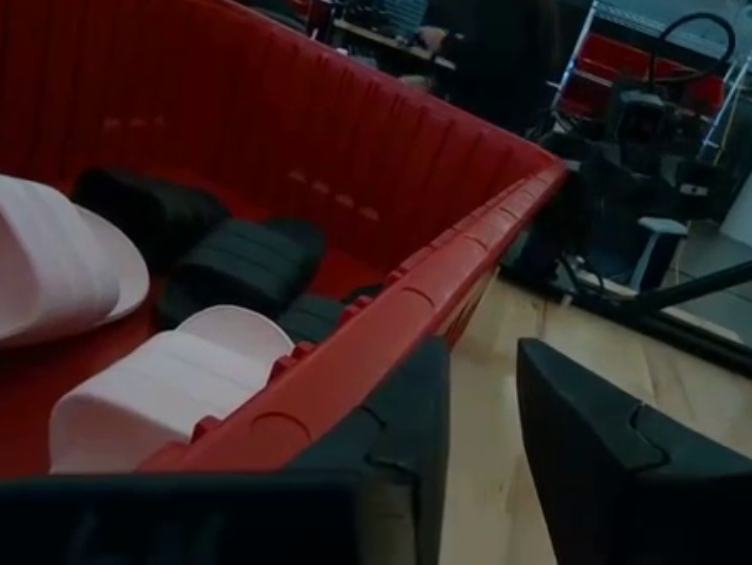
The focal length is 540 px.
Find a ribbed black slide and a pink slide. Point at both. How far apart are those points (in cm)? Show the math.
Ribbed black slide: pixel (166, 214), depth ≈ 42.3 cm
Pink slide: pixel (20, 269), depth ≈ 28.0 cm
Gap across the image ≈ 4.4 cm
Depth gap = 42.3 − 28.0 = 14.3 cm
Straight-line distance = √(gap across the image² + depth gap²) = √(4.4² + 14.3²) = 15.0 cm
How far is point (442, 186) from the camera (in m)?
0.575
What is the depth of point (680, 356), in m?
0.715
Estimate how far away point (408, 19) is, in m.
3.687
